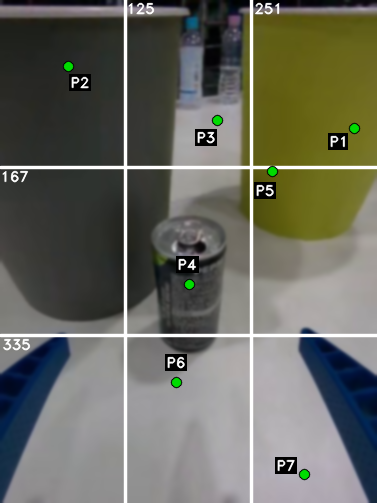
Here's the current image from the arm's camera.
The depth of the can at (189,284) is 21 cm.
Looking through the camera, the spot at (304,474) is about 19 cm away.
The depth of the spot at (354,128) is 29 cm.
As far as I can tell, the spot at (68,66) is 15 cm from the camera.
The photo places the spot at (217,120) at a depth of 79 cm.
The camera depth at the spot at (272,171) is 35 cm.
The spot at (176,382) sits 24 cm from the camera.
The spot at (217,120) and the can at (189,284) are 69 cm apart.
